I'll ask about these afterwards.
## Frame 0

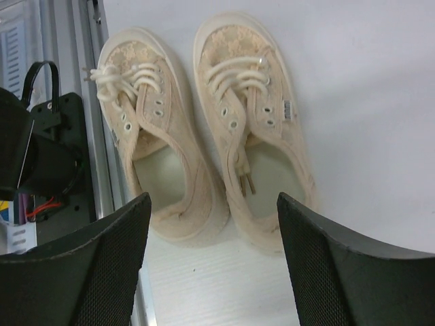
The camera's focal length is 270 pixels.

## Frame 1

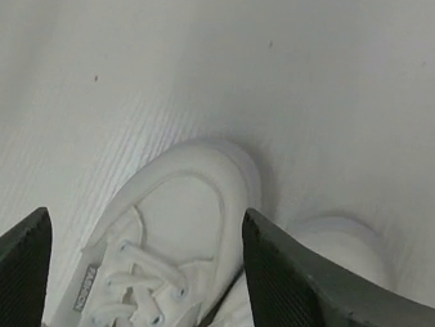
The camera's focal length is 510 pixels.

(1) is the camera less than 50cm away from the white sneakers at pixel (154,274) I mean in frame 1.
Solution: yes
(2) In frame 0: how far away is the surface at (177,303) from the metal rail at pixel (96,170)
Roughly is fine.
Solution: about 17cm
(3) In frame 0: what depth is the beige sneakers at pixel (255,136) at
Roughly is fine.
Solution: about 21cm
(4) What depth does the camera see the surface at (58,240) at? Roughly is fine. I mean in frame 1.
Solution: about 34cm
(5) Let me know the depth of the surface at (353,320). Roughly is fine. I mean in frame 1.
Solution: about 7cm
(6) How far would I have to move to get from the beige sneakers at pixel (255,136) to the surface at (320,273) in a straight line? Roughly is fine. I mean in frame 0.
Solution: about 14cm
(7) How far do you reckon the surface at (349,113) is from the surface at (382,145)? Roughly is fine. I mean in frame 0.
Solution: about 4cm
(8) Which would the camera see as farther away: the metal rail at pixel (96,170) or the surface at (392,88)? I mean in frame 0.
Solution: the metal rail at pixel (96,170)
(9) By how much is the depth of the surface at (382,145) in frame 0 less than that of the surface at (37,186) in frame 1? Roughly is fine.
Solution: 9cm
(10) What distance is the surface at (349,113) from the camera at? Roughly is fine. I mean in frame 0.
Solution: about 27cm
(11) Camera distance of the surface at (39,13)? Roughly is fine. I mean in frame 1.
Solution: about 35cm
